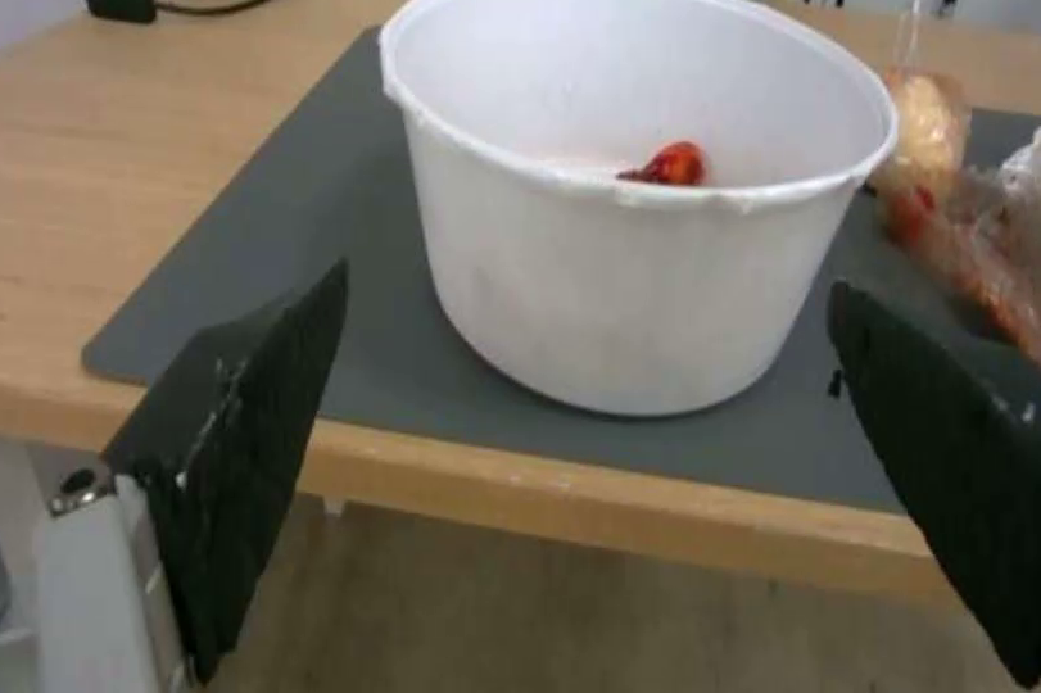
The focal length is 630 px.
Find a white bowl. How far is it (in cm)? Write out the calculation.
Position in the image: (638, 299)
Edges: (381, 48), (809, 285)
Apparent size = √((809 - 381)² + (285 - 48)²) = 489 px
Physical size ≈ 20.0 cm
Depth = focal length × physical size / apparent size = 630 × 20.0 / 489 = 25.8 cm
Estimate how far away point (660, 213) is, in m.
0.217
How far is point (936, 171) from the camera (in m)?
0.408
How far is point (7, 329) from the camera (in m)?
0.288
